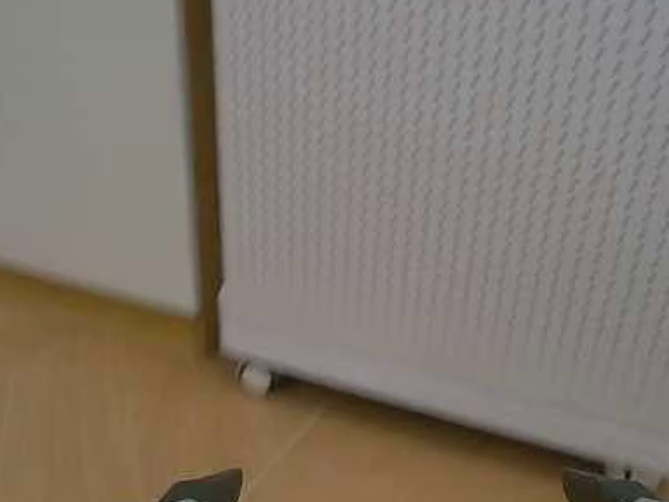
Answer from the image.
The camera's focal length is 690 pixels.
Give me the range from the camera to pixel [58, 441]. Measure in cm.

about 78.5cm

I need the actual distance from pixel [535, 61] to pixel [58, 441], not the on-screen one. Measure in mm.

about 650mm

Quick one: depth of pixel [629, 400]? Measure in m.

about 0.657m

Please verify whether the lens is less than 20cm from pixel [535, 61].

no

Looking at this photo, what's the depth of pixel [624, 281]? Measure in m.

about 0.626m

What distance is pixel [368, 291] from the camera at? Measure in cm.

about 75.8cm

